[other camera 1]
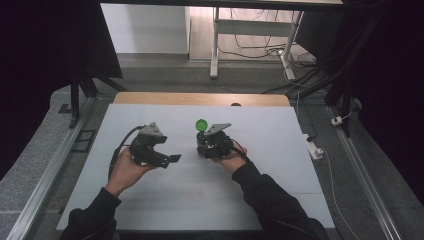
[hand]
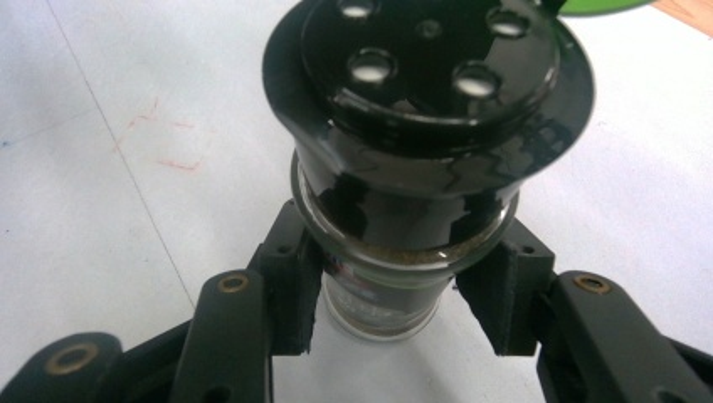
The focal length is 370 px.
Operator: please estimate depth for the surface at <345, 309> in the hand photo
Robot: ~9.7 cm
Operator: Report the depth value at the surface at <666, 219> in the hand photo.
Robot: ~14.8 cm
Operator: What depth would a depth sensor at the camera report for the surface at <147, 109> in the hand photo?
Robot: ~17.7 cm
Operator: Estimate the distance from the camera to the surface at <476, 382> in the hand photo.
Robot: ~11.8 cm
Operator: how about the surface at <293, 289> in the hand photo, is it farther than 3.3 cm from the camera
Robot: Yep
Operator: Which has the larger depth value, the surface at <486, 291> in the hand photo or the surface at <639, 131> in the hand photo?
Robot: The surface at <639, 131> in the hand photo
